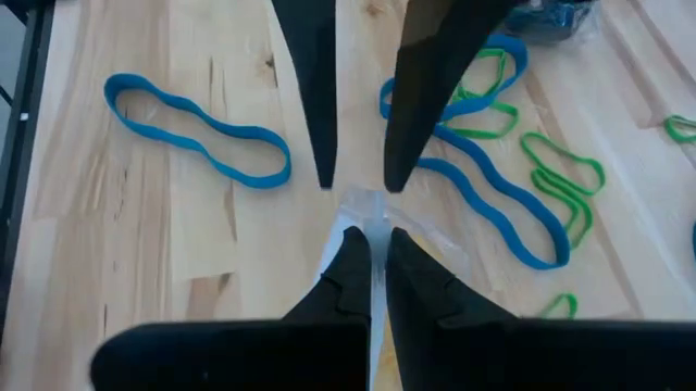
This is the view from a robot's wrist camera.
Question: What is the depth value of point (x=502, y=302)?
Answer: 240 millimeters or so.

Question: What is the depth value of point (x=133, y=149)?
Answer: 263 millimeters or so.

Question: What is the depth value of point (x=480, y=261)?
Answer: 251 millimeters or so.

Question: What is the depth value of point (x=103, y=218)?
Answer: 241 millimeters or so.

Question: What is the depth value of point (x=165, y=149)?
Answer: 266 millimeters or so.

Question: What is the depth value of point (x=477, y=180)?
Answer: 276 millimeters or so.

